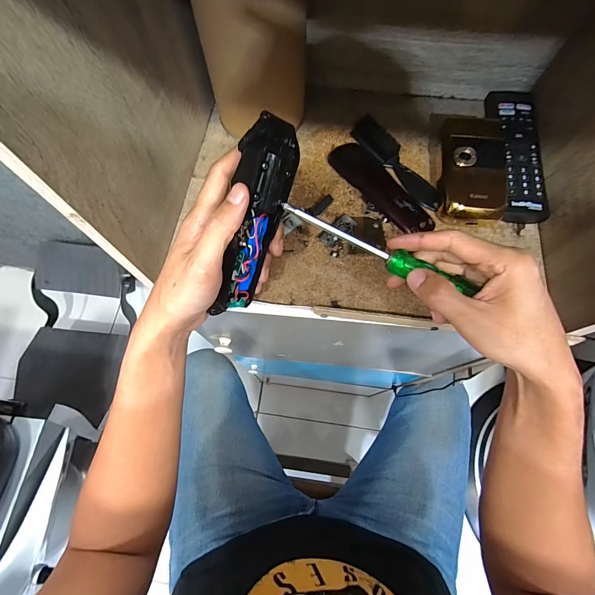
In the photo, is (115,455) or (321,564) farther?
(321,564)

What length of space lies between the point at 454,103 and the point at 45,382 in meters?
1.256

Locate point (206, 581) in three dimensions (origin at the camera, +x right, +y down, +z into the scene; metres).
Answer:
(-0.119, 0.374, 0.427)

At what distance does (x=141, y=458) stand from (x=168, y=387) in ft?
0.229

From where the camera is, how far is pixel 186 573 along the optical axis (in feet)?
1.484

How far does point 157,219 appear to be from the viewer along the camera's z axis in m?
0.306

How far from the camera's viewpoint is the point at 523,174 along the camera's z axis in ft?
1.098

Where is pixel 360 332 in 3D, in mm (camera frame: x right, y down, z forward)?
(140, 77, 716)

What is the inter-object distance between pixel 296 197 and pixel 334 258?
0.084 metres

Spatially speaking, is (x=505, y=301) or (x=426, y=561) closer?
(x=505, y=301)

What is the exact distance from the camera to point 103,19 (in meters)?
0.206

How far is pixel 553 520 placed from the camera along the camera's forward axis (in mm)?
280

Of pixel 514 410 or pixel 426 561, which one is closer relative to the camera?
pixel 514 410

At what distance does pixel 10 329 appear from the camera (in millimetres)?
1209

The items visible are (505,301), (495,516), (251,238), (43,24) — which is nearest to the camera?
(43,24)

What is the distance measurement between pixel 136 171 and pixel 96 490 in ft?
0.946

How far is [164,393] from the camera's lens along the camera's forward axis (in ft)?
0.986

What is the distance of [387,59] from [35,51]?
0.347m

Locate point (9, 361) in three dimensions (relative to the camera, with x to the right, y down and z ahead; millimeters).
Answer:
(-1043, 232, 1176)

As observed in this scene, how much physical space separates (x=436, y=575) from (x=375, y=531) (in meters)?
0.096

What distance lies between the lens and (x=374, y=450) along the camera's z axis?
0.588m

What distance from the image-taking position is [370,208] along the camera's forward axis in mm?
343

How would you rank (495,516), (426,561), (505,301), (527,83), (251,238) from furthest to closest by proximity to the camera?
(426,561) → (527,83) → (495,516) → (251,238) → (505,301)
